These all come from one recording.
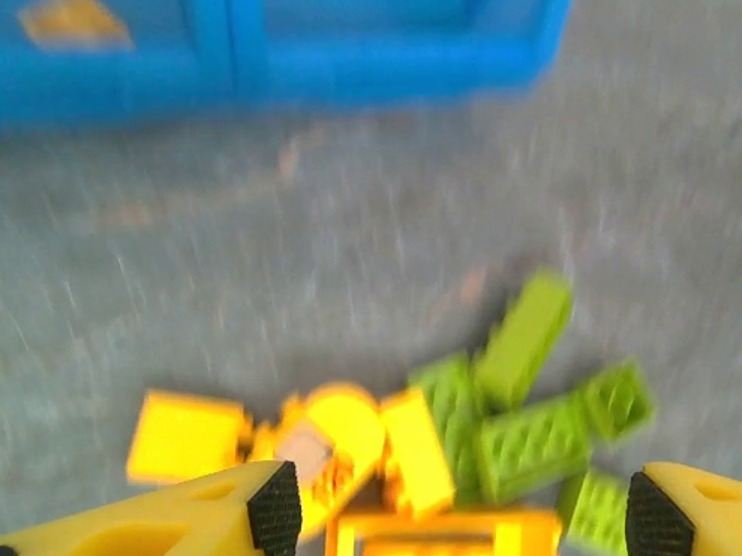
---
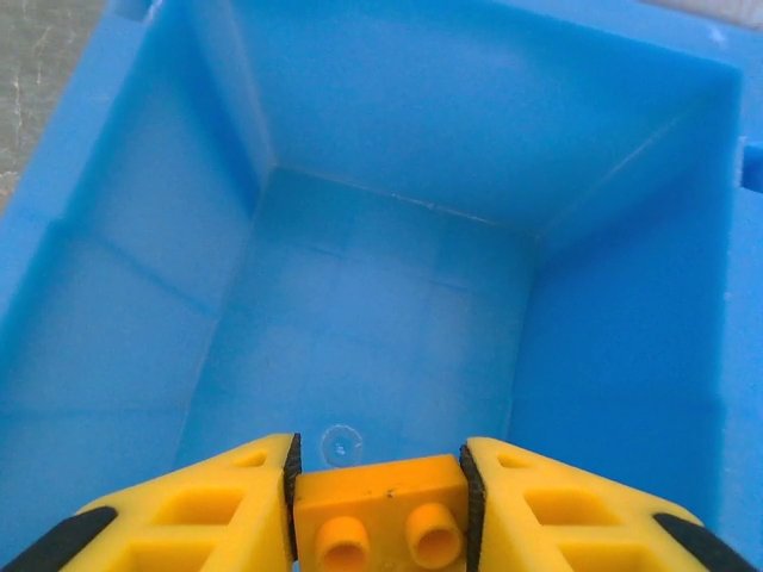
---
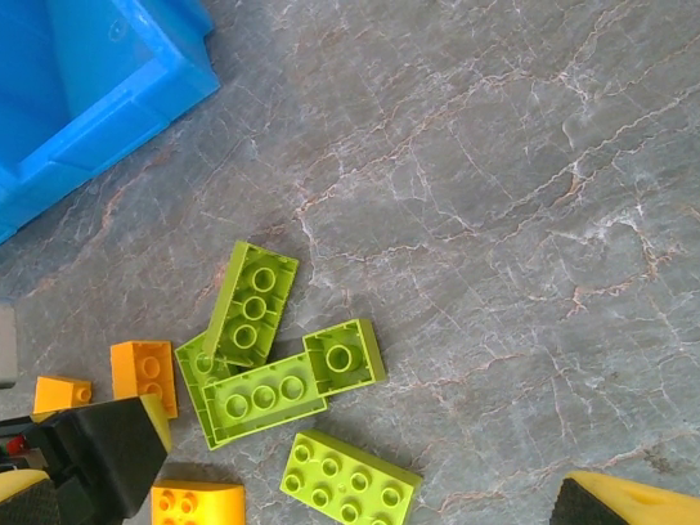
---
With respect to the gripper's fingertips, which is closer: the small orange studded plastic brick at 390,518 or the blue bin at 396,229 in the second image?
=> the small orange studded plastic brick
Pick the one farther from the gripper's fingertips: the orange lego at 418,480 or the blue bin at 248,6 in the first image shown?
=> the blue bin
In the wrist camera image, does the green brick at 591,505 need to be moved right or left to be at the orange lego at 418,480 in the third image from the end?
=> left
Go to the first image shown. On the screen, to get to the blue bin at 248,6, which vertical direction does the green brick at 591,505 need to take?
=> up
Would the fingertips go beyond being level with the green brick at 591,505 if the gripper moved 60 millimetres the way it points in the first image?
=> no
